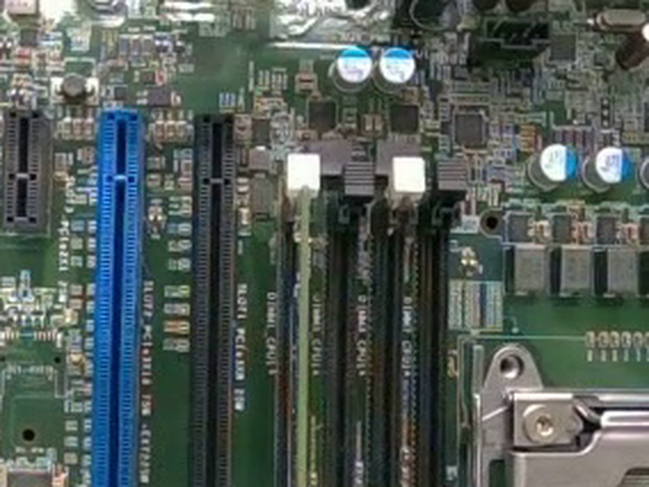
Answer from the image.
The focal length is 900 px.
Question: Quick one: depth of the white latch at 302,174?
Answer: Depth: 18.7 centimeters.

Question: Estimate the camera's range to the spot at 151,161.
Answer: Maybe 20.3 centimeters.

Question: how far away is the spot at 270,202 from the camera in this shot
Answer: Maybe 20.4 centimeters.

Question: Depth to the spot at 583,83, please.
Answer: Approximately 21.7 centimeters.

Question: Camera-to-spot at 467,8 range?
Answer: Depth: 21.5 centimeters.

